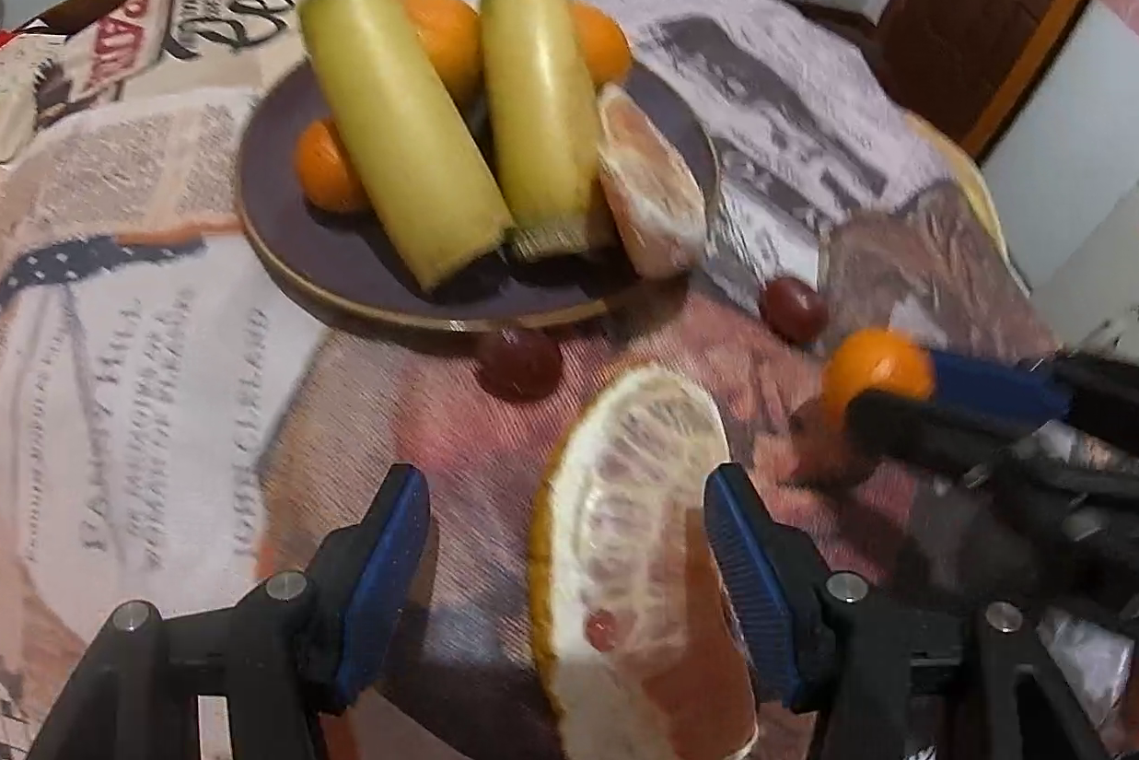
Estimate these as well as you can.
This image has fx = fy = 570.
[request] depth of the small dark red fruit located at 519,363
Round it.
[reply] approximately 15 cm
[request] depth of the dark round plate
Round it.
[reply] approximately 17 cm
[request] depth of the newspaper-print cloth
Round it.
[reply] approximately 12 cm
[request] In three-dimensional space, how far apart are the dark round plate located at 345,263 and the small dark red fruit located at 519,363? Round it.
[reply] approximately 7 cm
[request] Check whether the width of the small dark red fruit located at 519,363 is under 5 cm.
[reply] yes
